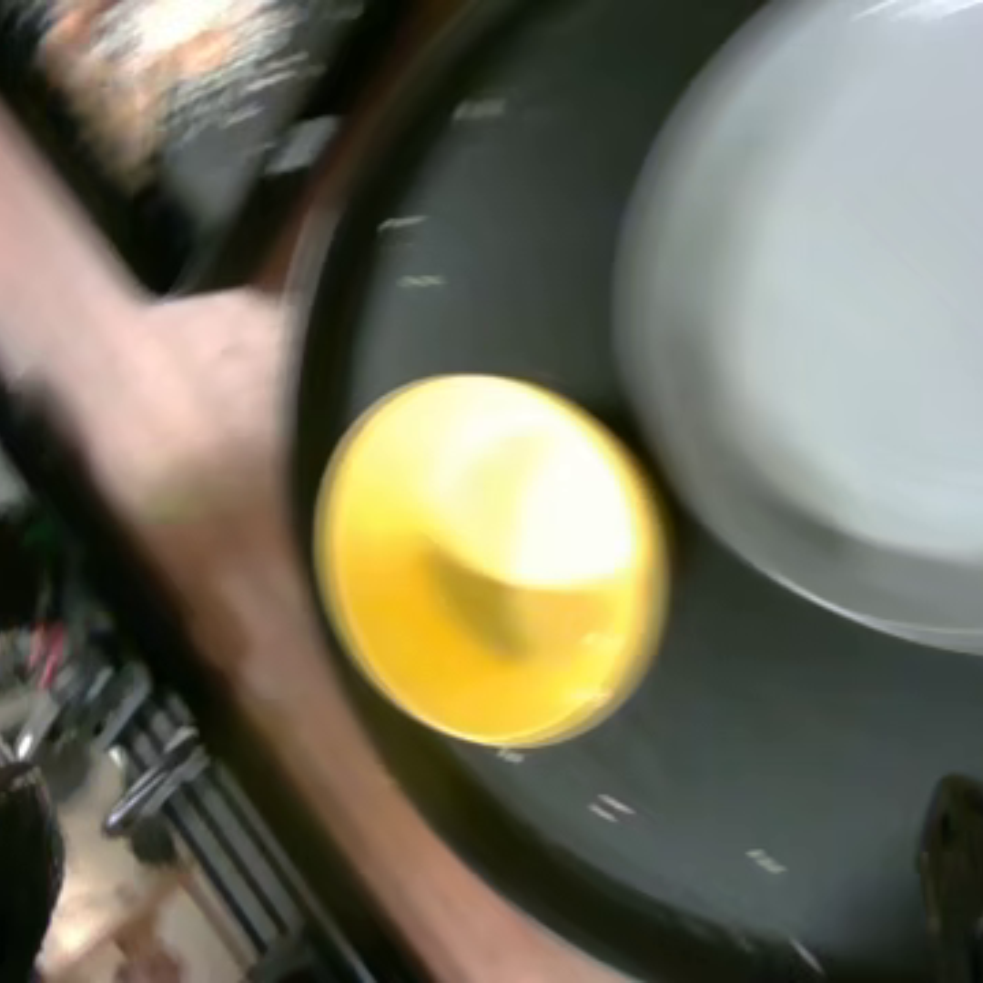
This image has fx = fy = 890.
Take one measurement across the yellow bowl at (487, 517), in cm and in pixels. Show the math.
Actual size ~ 11.8 cm
Edge pixels: (490, 378), (490, 744)
Apparent size = 744 - 378 = 366 px
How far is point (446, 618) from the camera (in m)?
0.34
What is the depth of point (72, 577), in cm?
43.4
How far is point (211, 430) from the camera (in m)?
0.41
